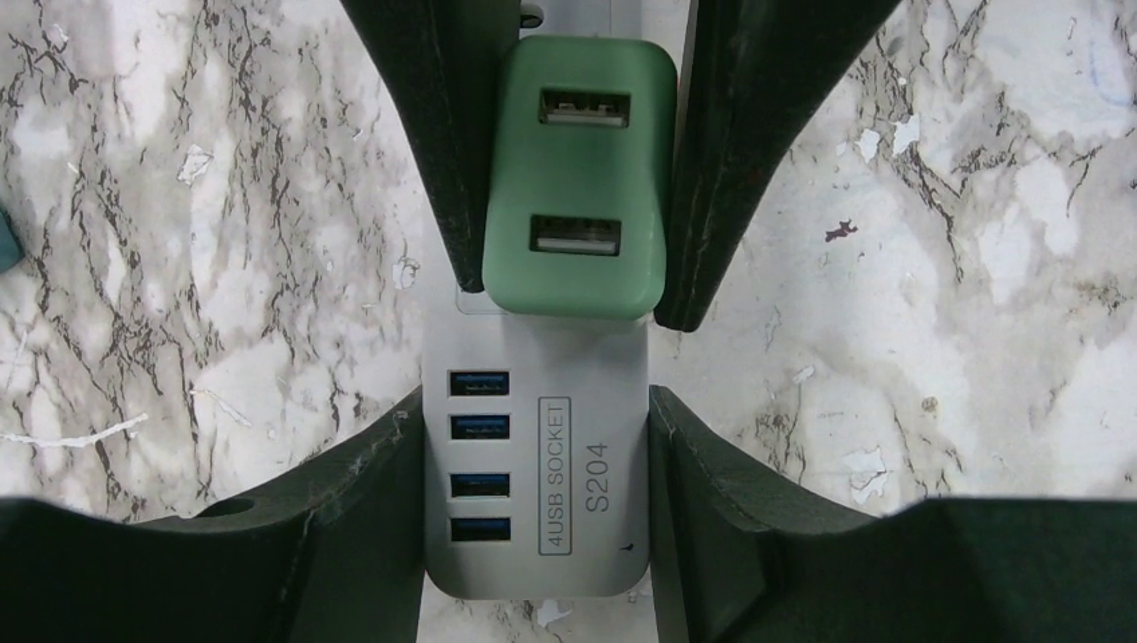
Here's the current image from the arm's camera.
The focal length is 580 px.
Q1. If the two objects were slid sideways until they lined up along the camera's line of sight, which would block the other from view, the plug or the socket?
A1. the plug

Q2. In standard image coordinates, where y grows downward, which of the socket or the plug has the smaller y value?
A2. the plug

Q3. If a point cloud filter discards everything nearer than a cutoff distance, which of the socket or the plug could survive while the other is cut?
A3. the socket

Q4. Suppose a haze effect is added that grows stronger toward the top of the picture; which of the socket or the plug looks hazier?
A4. the plug

